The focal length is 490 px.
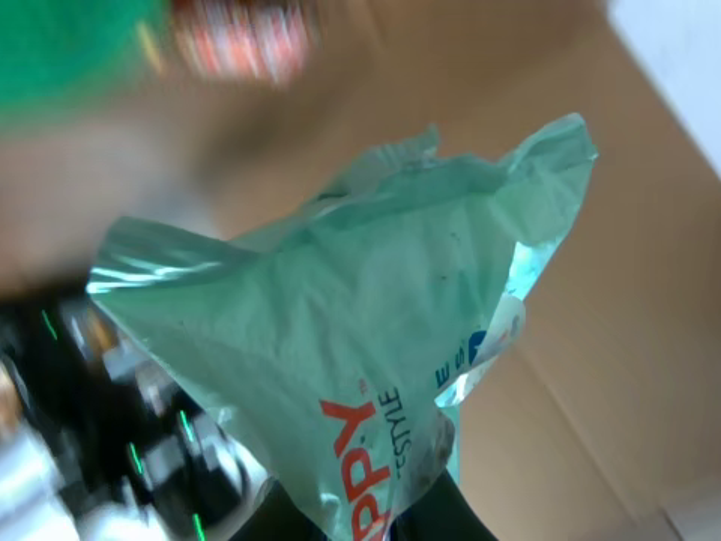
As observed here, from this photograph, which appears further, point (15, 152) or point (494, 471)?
point (494, 471)

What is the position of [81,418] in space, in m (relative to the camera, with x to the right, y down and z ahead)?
(-0.265, 0.141, 0.458)

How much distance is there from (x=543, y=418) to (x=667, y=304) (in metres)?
0.292

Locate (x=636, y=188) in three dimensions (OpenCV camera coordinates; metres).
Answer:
(0.454, -0.135, 0.804)

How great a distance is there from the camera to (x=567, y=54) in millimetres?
801

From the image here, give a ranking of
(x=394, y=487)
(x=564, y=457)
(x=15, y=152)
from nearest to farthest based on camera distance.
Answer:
(x=394, y=487) < (x=15, y=152) < (x=564, y=457)

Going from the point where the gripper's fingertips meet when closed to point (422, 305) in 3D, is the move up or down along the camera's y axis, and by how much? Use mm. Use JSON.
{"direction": "up", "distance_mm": 27}

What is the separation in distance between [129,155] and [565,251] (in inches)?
28.03

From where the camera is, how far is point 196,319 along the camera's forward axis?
0.279 ft

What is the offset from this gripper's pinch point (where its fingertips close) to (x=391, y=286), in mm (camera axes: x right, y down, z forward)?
(8, -31, 1)

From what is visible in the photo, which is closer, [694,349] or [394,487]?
[394,487]

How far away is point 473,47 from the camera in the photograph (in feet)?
2.225

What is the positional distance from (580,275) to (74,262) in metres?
0.761

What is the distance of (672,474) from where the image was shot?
85.5 centimetres

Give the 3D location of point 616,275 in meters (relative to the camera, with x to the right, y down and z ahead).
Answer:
(0.435, 0.009, 0.830)

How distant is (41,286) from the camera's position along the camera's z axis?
1.578ft

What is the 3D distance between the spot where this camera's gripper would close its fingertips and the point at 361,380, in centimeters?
1.8

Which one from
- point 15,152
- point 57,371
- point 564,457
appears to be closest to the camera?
point 15,152

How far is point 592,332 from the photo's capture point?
85.4 centimetres

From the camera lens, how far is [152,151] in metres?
0.397

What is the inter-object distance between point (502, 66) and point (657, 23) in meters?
0.226

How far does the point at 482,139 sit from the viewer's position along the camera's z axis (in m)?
0.851

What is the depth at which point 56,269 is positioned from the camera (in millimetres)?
502

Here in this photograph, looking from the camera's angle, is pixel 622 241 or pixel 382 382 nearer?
pixel 382 382

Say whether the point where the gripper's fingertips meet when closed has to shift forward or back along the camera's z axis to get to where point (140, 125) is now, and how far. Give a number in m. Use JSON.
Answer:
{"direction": "forward", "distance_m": 0.254}

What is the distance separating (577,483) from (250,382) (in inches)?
39.02

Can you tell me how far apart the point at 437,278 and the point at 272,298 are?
33mm
